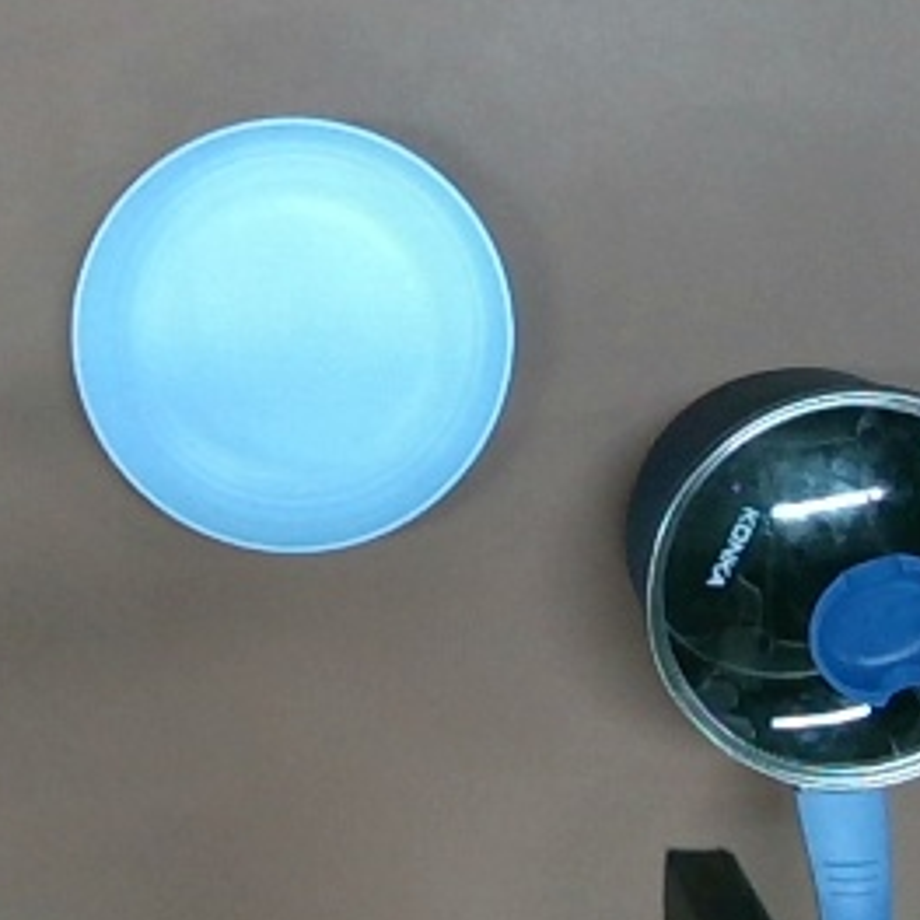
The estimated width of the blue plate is 202 millimeters.
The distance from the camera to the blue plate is 636 millimeters.
